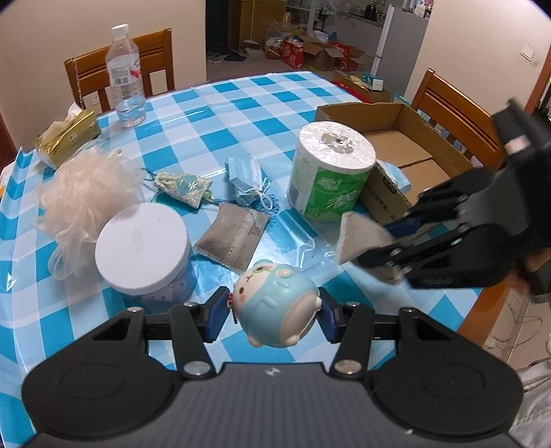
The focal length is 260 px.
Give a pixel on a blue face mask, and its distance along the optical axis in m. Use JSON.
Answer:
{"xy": [246, 183], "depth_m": 0.326}

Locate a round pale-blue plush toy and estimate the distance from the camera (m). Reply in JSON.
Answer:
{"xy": [276, 303], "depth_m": 0.115}

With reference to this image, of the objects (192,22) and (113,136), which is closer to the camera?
(113,136)

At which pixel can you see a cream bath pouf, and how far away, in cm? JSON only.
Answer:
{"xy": [84, 193], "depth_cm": 20.7}

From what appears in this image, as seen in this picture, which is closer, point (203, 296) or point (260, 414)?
point (260, 414)

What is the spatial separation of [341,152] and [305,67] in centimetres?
320.8

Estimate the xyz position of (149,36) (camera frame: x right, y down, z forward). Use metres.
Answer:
(-0.422, -0.665, 0.607)

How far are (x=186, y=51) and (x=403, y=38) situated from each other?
1.81 metres

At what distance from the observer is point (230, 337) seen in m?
0.25

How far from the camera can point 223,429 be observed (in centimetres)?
3.9

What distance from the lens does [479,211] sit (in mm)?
152

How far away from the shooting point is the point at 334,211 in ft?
1.07

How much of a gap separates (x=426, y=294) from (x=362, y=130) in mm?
347

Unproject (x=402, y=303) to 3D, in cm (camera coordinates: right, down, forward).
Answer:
(16.1, 9.0, 28.4)

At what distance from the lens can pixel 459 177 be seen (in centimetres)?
19.9

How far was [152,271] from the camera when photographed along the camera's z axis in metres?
0.20

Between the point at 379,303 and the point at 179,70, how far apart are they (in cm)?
219.2

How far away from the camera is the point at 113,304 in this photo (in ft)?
0.80

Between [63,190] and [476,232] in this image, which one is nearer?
[476,232]

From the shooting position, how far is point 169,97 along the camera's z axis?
20.92 inches
